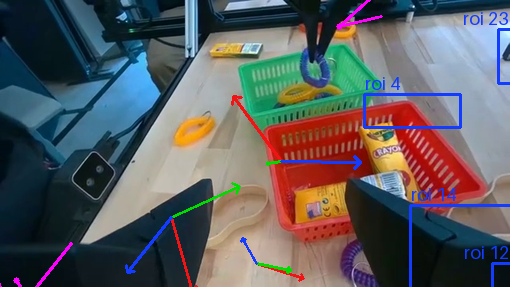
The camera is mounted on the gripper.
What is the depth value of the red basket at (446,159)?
21.5 cm, roughly.

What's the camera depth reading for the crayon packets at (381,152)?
About 24.3 cm from the camera.

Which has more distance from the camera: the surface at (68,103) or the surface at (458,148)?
Probably the surface at (68,103).

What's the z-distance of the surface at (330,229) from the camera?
The camera is 20.8 cm from the surface at (330,229).

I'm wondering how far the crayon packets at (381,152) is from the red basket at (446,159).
Around 5.1 cm, point to point.

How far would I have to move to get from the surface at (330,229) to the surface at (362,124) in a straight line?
roughly 11.7 cm

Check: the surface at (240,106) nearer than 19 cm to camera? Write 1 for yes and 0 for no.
0

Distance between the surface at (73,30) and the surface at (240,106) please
My estimate is 272.2 cm.

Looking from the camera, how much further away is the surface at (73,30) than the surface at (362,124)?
The surface at (73,30) sits 204.5 cm further back.

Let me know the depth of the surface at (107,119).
Its depth is about 187.3 cm.

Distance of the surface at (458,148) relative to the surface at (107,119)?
Estimated: 208.3 cm.

